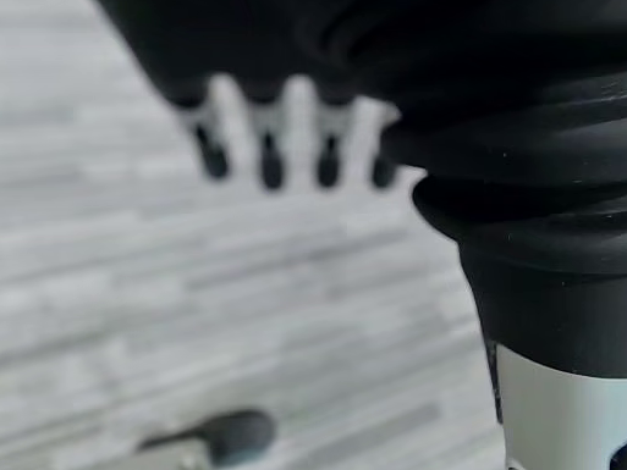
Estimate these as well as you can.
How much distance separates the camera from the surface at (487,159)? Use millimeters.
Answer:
Around 107 mm.
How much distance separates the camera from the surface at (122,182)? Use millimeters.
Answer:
Around 581 mm.
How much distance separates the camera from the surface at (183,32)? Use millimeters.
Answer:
Around 131 mm.
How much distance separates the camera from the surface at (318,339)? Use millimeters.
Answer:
Around 577 mm.
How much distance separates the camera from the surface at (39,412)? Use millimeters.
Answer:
Around 475 mm.
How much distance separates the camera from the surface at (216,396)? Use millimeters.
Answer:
Around 522 mm.
